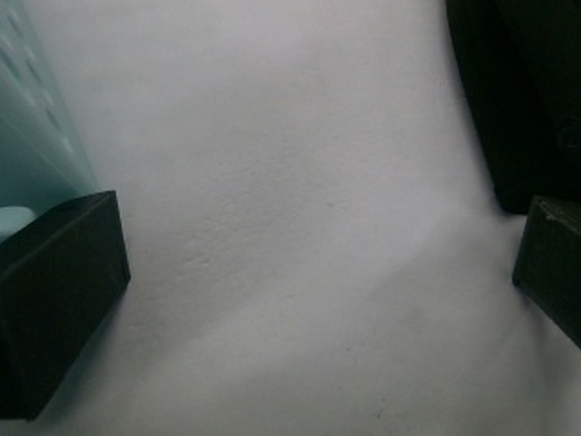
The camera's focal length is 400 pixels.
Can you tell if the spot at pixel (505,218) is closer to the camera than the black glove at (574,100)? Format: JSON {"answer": false}
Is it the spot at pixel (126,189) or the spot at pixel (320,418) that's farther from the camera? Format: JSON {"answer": "spot at pixel (126,189)"}
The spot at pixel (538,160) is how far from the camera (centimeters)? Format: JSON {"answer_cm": 9}
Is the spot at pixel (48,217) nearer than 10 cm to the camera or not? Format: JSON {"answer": true}
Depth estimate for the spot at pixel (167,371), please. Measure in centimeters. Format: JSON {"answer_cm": 9}
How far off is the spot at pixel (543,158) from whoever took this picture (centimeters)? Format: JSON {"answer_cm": 9}
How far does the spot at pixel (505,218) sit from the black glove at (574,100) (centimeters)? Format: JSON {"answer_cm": 3}
